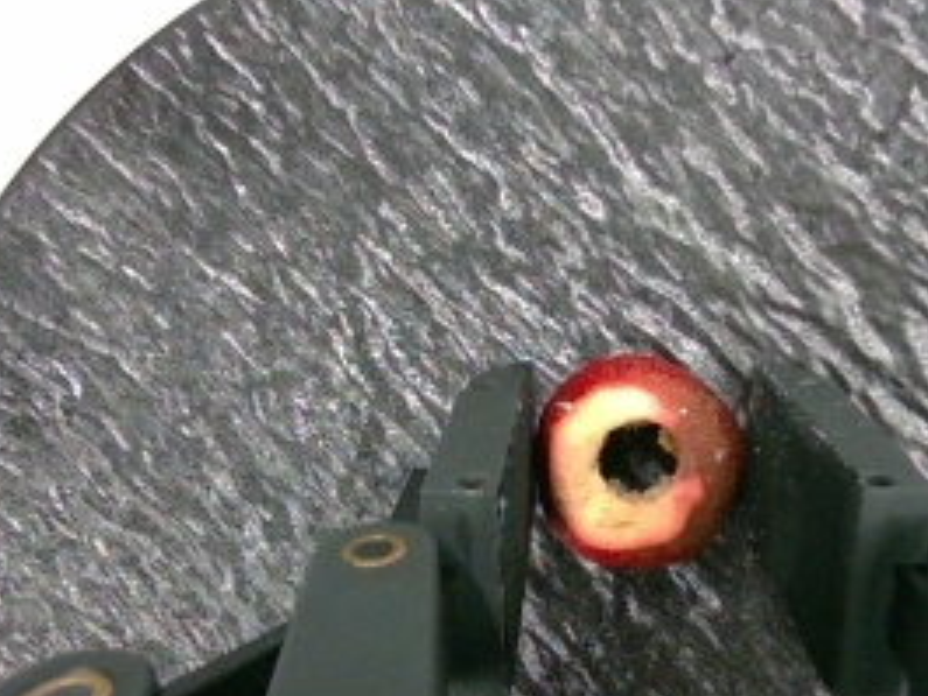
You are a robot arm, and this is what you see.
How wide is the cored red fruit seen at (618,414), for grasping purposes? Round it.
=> 2 centimeters
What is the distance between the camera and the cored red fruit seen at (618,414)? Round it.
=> 8 centimeters
